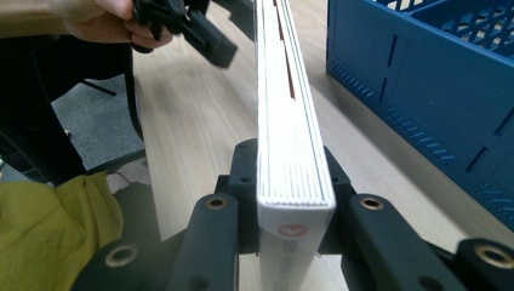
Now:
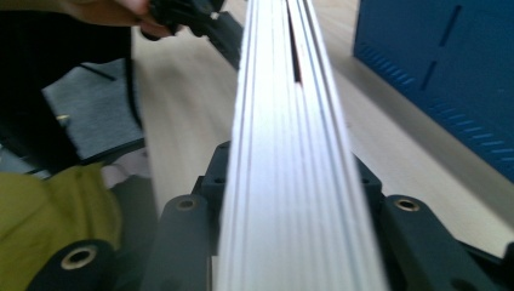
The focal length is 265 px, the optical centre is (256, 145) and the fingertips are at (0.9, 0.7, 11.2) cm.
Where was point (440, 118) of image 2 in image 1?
[396, 125]
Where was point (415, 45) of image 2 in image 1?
[370, 64]
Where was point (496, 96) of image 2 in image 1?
[429, 106]
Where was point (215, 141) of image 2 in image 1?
[206, 150]
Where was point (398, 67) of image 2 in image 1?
[361, 82]
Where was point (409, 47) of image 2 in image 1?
[366, 66]
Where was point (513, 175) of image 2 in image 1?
[450, 172]
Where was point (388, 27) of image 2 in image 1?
[350, 49]
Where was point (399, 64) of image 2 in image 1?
[361, 80]
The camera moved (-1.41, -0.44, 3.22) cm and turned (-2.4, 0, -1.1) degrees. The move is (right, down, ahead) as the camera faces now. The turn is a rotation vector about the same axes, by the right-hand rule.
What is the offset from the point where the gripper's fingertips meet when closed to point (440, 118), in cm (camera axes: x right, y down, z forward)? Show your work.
Match in image 1: (396, 125)
Lens distortion: small
Corrected for the turn = (396, 125) rotated by (2.4, 0, 1.1) degrees = (397, 117)
Disparity in x = 397 - 440 = -43 px
Pixels from centre = 397 - 256 = 141 px
Depth = (focal length * move right - pixels from centre * move ahead) / disparity = (265 * (-1.41) - 141 * 3.22) / (-43) = (-373.65 - 454.02) / (-43) = -827.67 / (-43) = 19.2 cm
Right of the camera ≈ 13.5 cm
Down from the camera ≈ -2.0 cm
Offset = (right, down, depth) - fingertips = (13.5, -2.0, 19.2) - (0.9, 0.7, 11.2) = (12.6, -2.7, 8.0) cm
Between the fingers? no
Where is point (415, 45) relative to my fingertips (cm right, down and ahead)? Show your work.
Match in image 1: (370, 64)
Lens distortion: small
Corrected for the turn = (370, 64) rotated by (2.4, 0, 1.1) degrees = (373, 54)
Disparity in x = 373 - 415 = -42 px
Pixels from centre = 373 - 256 = 117 px
Depth = (focal length * move right - pixels from centre * move ahead) / disparity = (265 * (-1.41) - 117 * 3.22) / (-42) = (-373.65 - 376.74) / (-42) = -750.39 / (-42) = 17.9 cm
Right of the camera ≈ 10.9 cm
Down from the camera ≈ -6.8 cm
Offset = (right, down, depth) - fingertips = (10.9, -6.8, 17.9) - (0.9, 0.7, 11.2) = (10.0, -7.5, 6.7) cm
Between the fingers? no
